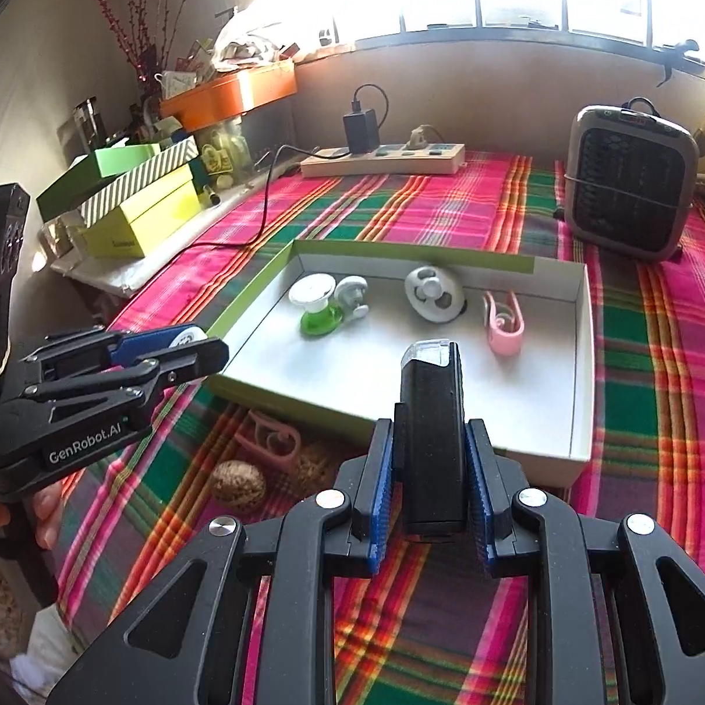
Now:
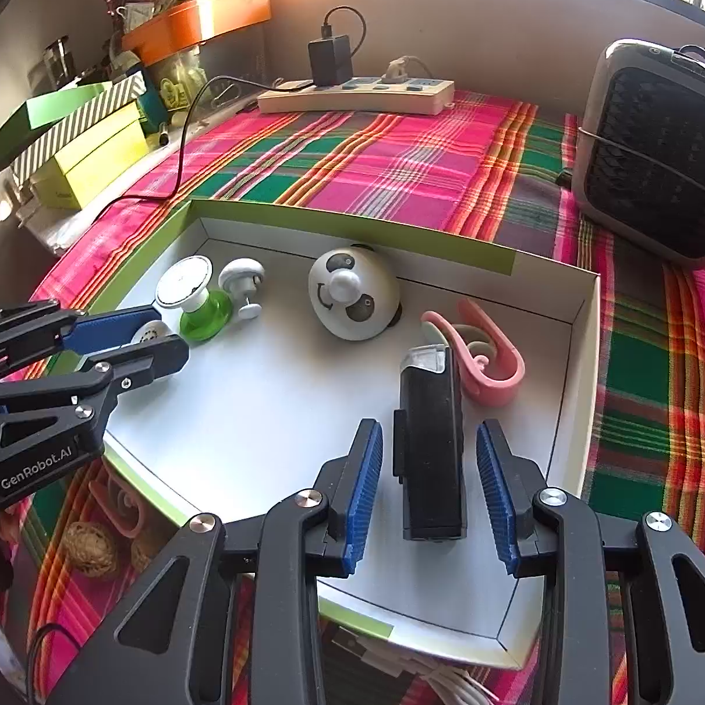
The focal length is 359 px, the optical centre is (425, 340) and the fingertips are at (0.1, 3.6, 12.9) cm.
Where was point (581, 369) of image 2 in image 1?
[584, 331]
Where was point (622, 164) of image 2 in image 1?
[596, 196]
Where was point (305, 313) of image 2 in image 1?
[402, 309]
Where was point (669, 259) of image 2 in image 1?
[639, 257]
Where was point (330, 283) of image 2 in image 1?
[423, 285]
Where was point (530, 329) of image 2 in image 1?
[548, 308]
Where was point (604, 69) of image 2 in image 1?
[576, 130]
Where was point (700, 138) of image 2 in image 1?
[645, 168]
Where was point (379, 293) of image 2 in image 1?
[453, 291]
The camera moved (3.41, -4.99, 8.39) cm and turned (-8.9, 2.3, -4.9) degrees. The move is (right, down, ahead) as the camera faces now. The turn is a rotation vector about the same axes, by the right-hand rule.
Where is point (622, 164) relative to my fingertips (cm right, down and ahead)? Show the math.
Same point in image 1: (596, 196)
Lens distortion: too large to triangulate
Depth ≈ 17.0 cm
Right of the camera ≈ 11.6 cm
Down from the camera ≈ -10.4 cm
Offset = (right, down, depth) − fingertips = (11.6, -10.4, 17.0) − (0.1, 3.6, 12.9) = (11.5, -14.0, 4.1) cm
Would closing now pinch that exact spot? no
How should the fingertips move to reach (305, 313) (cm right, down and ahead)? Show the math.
Same point in image 1: (402, 309)
Lens distortion: small
Without the rotation = (402, 309) rotated by (8.9, -2.3, 4.9) degrees = (392, 249)
Disparity in x = 392 − 305 = 87 px
Pixels from centre = 392 − 425 = -33 px
Depth = (focal length × move right − pixels from centre × move ahead) / disparity = (359 × 3.41 − (-33) × 8.39) / 87 = (1224.19 − (-276.87)) / 87 = 1501.06 / 87 = 17.3 cm
Right of the camera ≈ -6.0 cm
Down from the camera ≈ -1.3 cm
Offset = (right, down, depth) − fingertips = (-6.0, -1.3, 17.3) − (0.1, 3.6, 12.9) = (-6.1, -4.9, 4.4) cm
Would closing now pinch that exact spot? no
